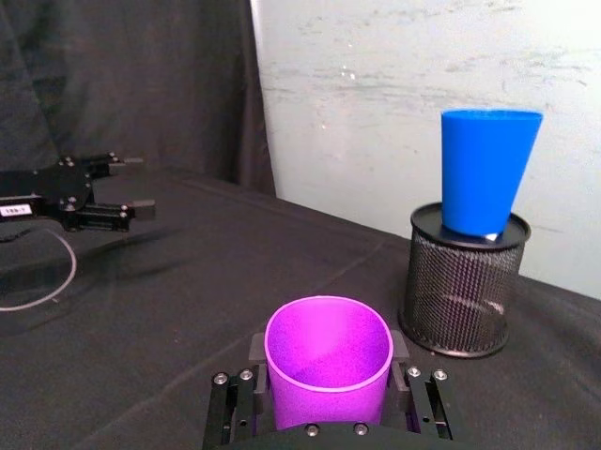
In camera coordinates, pixel x=468, y=309 has a depth of 27 cm.
Checking pixel x=43, y=250 against pixel x=98, y=211, the one with less depth is pixel x=98, y=211.
Out of pixel x=342, y=431 and pixel x=165, y=154, the one further from the camera is pixel x=165, y=154.
A string stretched from pixel x=43, y=250 to pixel x=485, y=216 would measure 50 cm.
Relative to the camera, pixel x=485, y=216 sits at a depth of 25 cm.
In this image, the depth of pixel x=414, y=200 is roughly 76 cm.
